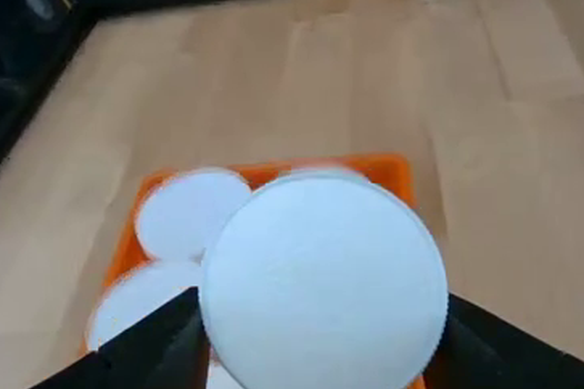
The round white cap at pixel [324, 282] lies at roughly 0.100 m from the camera.
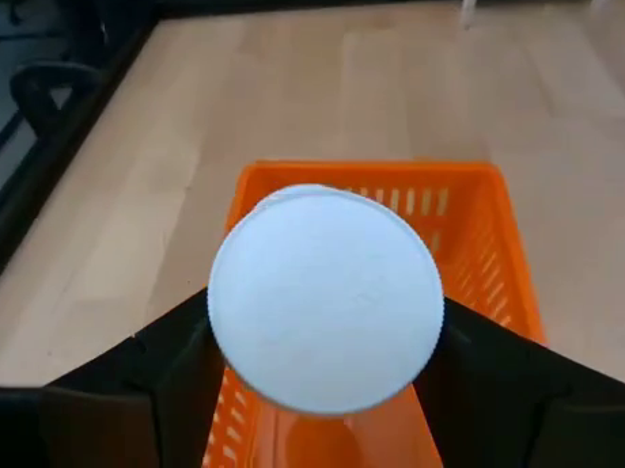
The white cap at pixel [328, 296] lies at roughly 0.091 m from the camera.
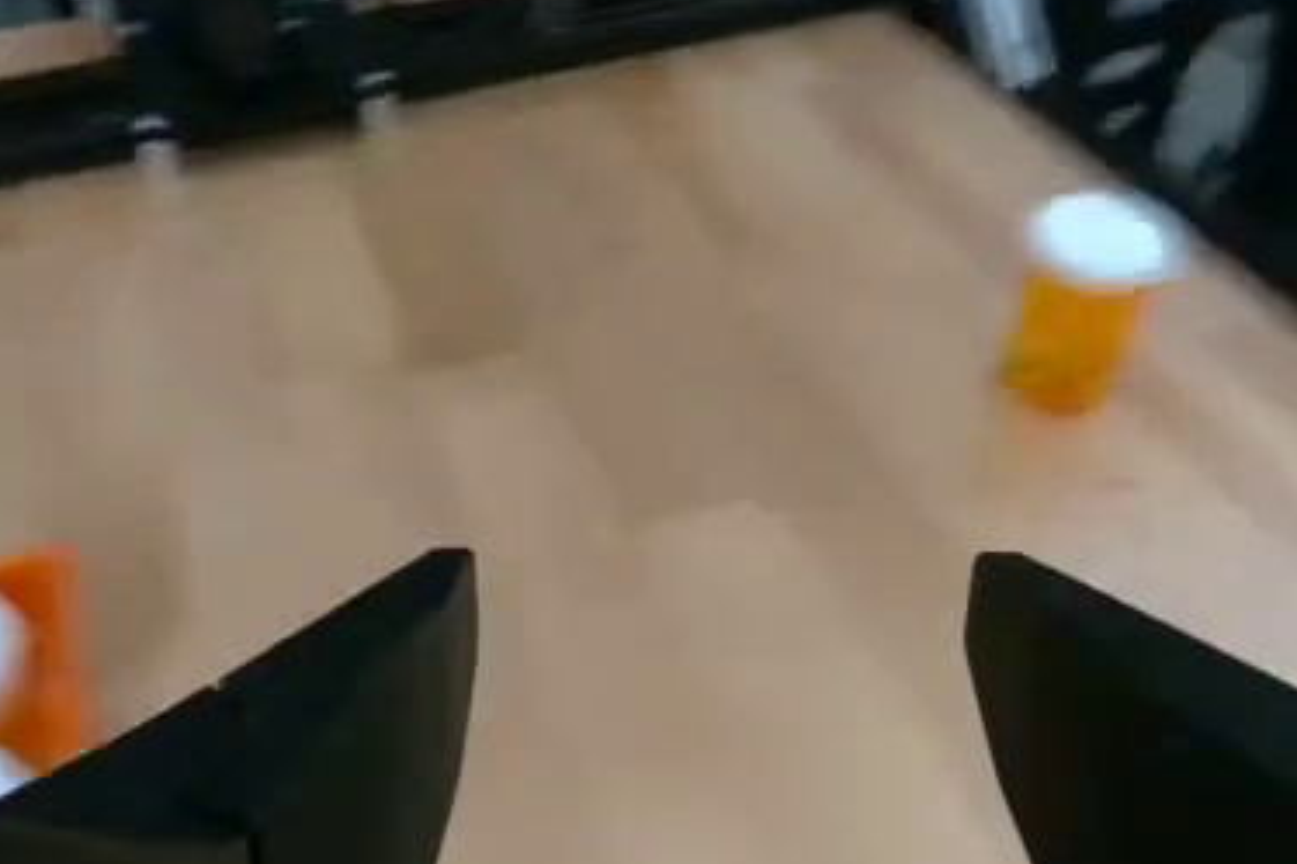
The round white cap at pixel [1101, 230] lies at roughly 0.371 m from the camera.
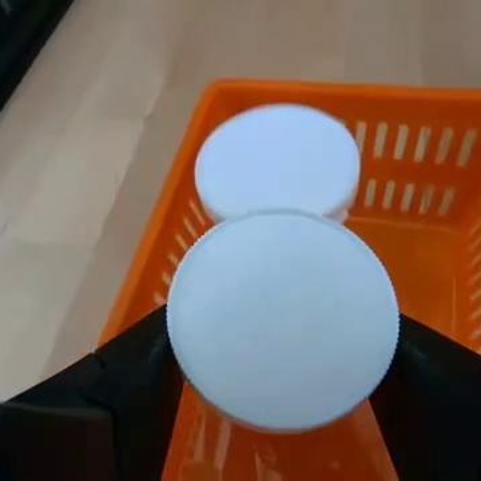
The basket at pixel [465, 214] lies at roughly 0.164 m from the camera.
